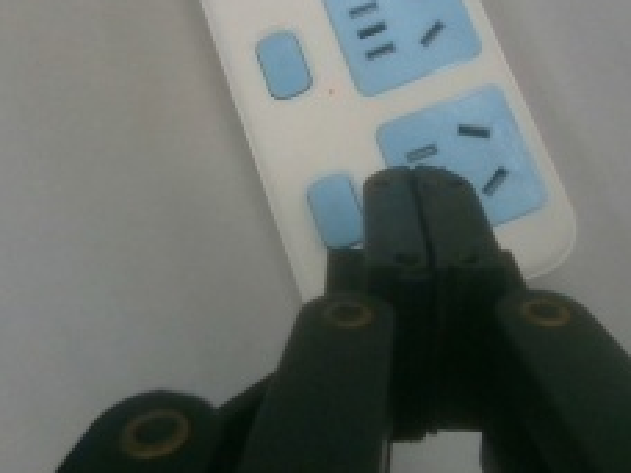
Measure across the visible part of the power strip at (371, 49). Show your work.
True size: about 6.9 cm
Edges: (233, 97), (482, 11)
Apparent size = sqrt((482 - 233)^2 + (97 - 11)^2) = 263 px
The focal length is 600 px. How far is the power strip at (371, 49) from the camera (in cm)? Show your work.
Distance from the camera = focal length * true size / apparent size = 600 * 6.9 / 263 = 15.7 cm
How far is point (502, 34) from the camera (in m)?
0.186
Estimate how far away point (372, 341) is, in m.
0.066
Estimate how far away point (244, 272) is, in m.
0.179
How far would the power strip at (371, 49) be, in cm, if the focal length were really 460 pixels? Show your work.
Distance from the camera = focal length * true size / apparent size = 460 * 6.9 / 263 = 12.1 cm
